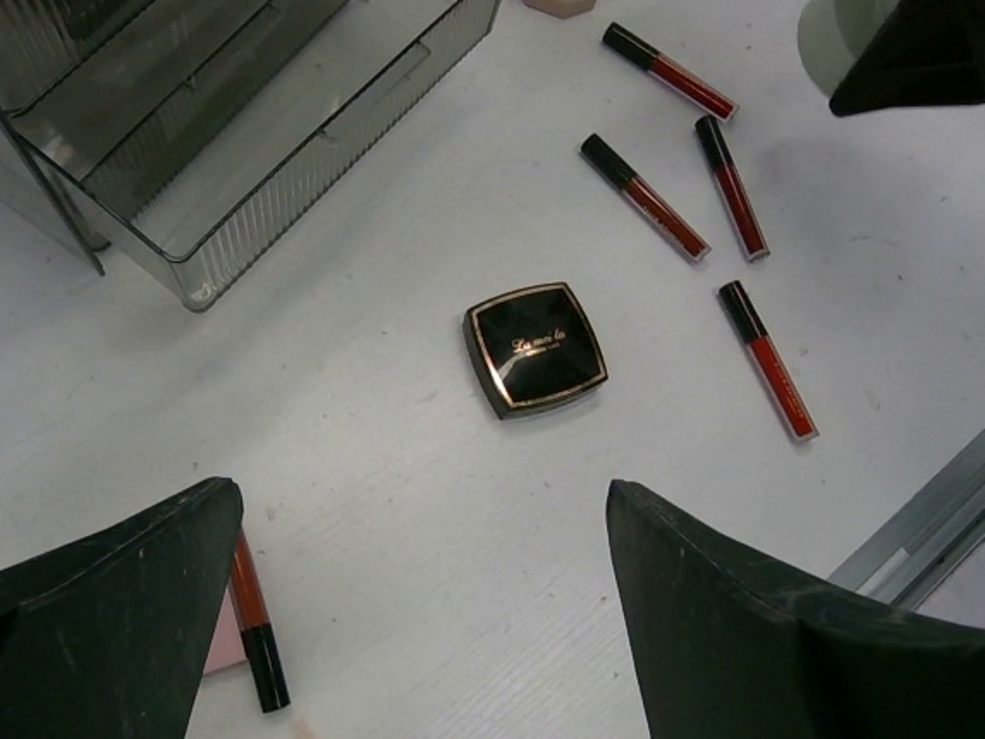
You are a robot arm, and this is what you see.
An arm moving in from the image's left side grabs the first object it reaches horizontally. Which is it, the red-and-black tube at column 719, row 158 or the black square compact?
The black square compact
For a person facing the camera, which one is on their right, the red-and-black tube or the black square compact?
The black square compact
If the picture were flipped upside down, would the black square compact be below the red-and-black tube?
No
